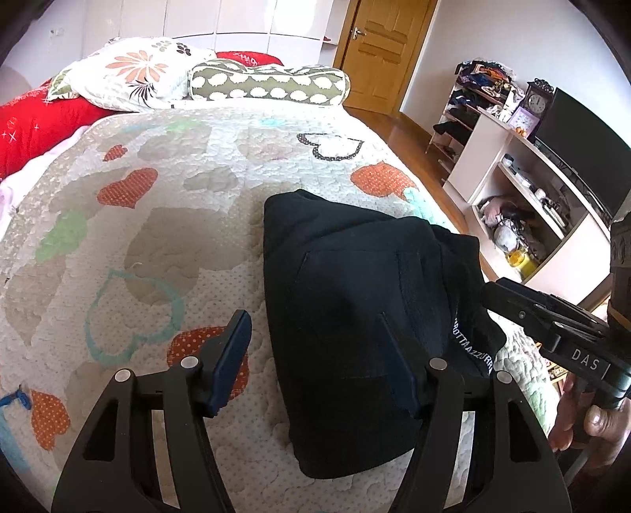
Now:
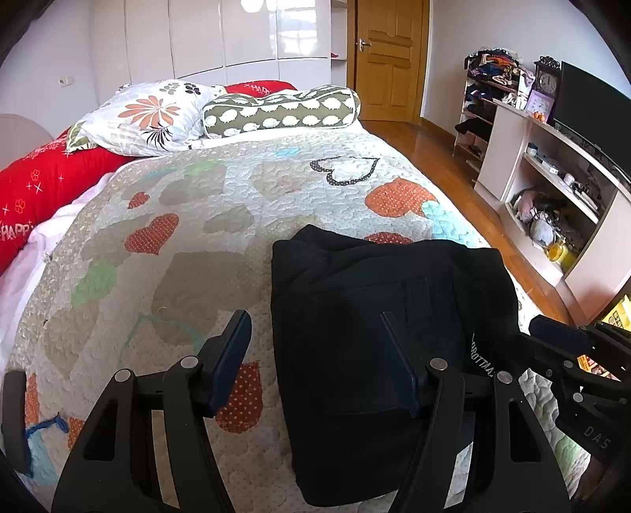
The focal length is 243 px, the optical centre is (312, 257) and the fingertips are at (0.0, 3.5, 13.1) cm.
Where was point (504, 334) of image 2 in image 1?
[483, 314]
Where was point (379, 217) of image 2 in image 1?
[364, 194]
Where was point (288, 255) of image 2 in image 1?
[281, 211]
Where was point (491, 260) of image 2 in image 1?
[471, 247]
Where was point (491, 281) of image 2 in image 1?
[472, 264]
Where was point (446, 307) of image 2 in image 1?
[434, 281]
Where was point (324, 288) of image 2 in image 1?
[320, 247]
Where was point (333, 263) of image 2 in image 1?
[329, 223]
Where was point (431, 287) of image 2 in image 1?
[421, 260]
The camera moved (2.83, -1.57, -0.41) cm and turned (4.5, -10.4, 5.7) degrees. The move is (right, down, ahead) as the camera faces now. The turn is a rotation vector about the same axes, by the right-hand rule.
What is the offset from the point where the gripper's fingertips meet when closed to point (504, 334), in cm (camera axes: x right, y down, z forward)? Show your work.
In image 1: (483, 314)
Lens distortion: too large to triangulate
Depth ≈ 13.5 cm
Right of the camera ≈ 14.6 cm
Down from the camera ≈ 5.9 cm
From the fingertips = (right, down, depth) - fingertips = (14.6, 5.9, 13.5) - (0.0, 3.5, 13.1) = (14.6, 2.4, 0.4) cm
Is that point where the fingertips would close? no
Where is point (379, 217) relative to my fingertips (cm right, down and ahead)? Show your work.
In image 1: (364, 194)
Lens distortion: small
Corrected for the turn = (364, 194) rotated by (-4.5, 10.4, -5.7) degrees = (405, 204)
Parallax in x = 405 - 379 = 26 px
Pixels from centre = 405 - 312 = 93 px
Depth = (focal length × move right - pixels from centre × move ahead) / parallax = (243 × 2.83 - 93 × (-0.41)) / 26 = (687.69 - (-38.13)) / 26 = 725.82 / 26 = 27.9 cm
Right of the camera ≈ 7.9 cm
Down from the camera ≈ -4.8 cm
From the fingertips = (right, down, depth) - fingertips = (7.9, -4.8, 27.9) - (0.0, 3.5, 13.1) = (7.9, -8.3, 14.8) cm
Is that point where the fingertips would close? no
